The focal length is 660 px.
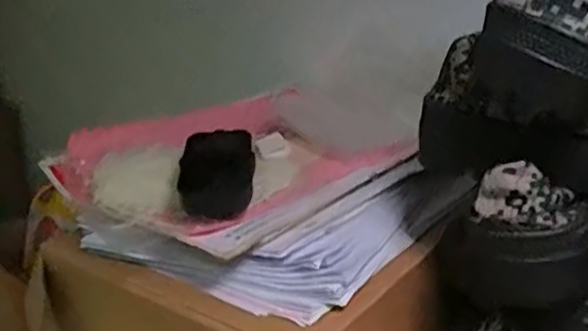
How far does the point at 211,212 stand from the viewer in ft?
1.48

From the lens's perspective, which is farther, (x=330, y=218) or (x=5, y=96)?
(x=5, y=96)

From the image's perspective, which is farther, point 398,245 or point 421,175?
point 421,175

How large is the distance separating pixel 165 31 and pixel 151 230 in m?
0.70

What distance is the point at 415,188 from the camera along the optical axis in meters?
0.52

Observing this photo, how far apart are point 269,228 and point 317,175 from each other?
98mm

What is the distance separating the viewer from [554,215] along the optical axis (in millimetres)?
354

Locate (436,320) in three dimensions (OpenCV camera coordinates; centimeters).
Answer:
(10.4, 11.3, 48.6)

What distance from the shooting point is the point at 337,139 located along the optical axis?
2.685ft

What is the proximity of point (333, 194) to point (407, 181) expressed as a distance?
2.56 inches

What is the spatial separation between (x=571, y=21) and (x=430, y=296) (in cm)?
22.7

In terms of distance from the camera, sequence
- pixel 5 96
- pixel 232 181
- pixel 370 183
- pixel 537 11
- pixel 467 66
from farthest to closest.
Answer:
pixel 5 96, pixel 370 183, pixel 232 181, pixel 467 66, pixel 537 11

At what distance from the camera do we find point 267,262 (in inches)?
16.93

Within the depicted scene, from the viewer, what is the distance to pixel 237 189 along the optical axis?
45.8cm

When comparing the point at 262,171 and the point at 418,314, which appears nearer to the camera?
the point at 418,314

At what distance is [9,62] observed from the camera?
4.000 feet

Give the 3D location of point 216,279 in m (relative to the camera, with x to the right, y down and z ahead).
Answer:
(-0.052, 0.075, 0.440)

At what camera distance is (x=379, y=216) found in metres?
0.49

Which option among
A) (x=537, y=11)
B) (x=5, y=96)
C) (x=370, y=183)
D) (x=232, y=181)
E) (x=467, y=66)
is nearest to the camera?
(x=537, y=11)

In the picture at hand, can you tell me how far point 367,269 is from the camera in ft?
1.42

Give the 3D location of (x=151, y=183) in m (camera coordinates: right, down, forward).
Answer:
(-0.113, 0.014, 0.525)

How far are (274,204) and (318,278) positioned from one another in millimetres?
76

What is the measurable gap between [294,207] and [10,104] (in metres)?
0.98
